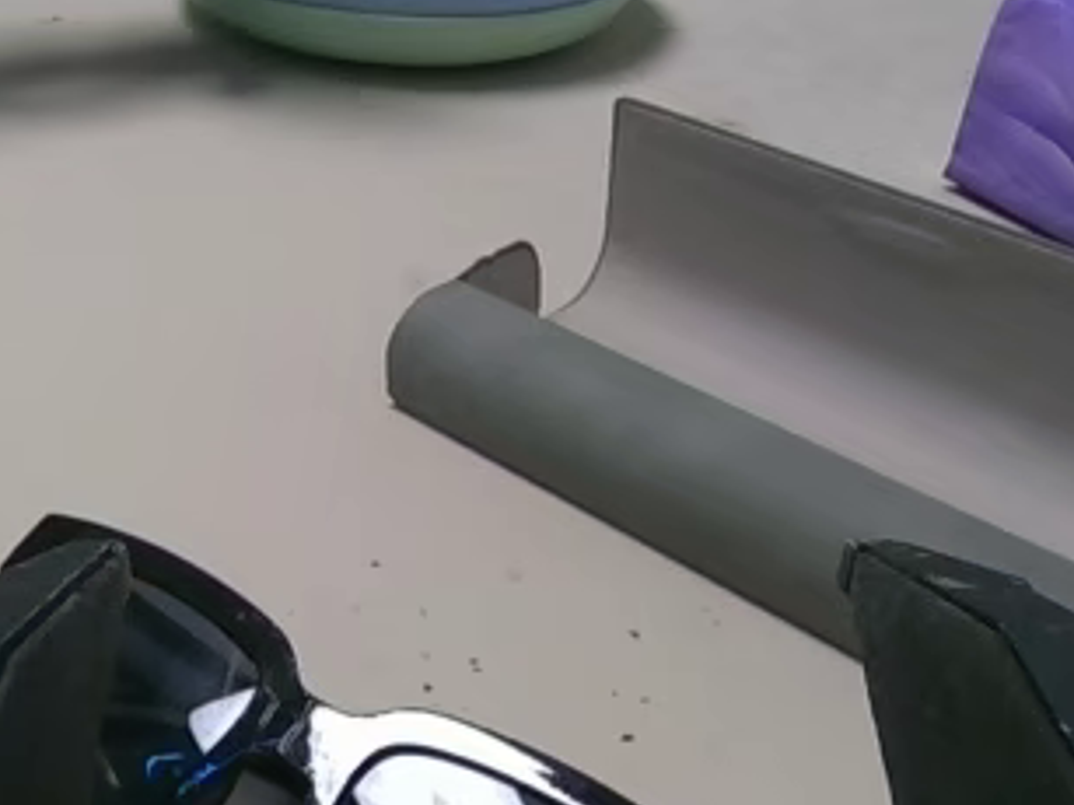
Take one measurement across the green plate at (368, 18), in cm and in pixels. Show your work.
True span ≈ 14.4 cm
Edge pixels: (199, 13), (601, 25)
Span in the image = √((601 − 199)² + (25 − 13)²) = 402 px
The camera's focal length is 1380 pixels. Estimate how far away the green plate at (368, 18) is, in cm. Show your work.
Depth = focal length × true span ÷ span in the image = 1380 × 14.4 ÷ 402 = 49.4 cm
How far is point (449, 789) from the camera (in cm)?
19.6
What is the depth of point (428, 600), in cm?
25.8
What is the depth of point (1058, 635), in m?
0.098
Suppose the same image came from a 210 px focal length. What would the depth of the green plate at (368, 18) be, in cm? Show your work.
Depth = focal length × true span ÷ span in the image = 210 × 14.4 ÷ 402 = 7.5 cm
